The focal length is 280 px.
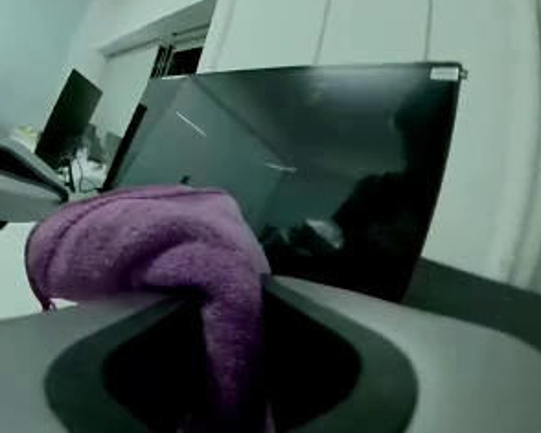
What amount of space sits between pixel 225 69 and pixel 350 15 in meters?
0.521

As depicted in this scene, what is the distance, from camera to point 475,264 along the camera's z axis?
1.630ft

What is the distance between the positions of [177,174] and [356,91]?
0.919 feet

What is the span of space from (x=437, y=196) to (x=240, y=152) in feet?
0.704

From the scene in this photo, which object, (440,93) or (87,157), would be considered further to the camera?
(87,157)

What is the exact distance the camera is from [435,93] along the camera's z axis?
0.194m

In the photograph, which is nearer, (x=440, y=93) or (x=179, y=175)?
(x=440, y=93)

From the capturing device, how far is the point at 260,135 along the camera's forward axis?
12.11 inches

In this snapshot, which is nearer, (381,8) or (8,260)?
(8,260)

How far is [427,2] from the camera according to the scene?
505 mm

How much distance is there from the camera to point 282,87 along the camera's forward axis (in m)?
0.298

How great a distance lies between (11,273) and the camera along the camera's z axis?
0.445 meters

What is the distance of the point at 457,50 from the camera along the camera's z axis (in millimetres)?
487

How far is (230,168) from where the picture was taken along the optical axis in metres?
0.329

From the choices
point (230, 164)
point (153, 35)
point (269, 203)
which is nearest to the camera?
point (269, 203)

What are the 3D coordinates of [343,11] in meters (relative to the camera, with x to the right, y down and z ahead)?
(0.226, -0.562, 0.647)

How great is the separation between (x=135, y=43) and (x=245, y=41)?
1.594 meters

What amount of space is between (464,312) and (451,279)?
0.056 meters

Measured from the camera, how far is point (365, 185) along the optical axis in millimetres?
225

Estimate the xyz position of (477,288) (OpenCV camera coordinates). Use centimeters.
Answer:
(31.7, 12.5, 40.0)

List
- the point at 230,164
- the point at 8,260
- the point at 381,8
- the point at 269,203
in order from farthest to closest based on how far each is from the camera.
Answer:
the point at 381,8
the point at 8,260
the point at 230,164
the point at 269,203

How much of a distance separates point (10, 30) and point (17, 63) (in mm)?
345

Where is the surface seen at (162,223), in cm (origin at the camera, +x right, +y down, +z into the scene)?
(-4.0, 0.4, 10.2)
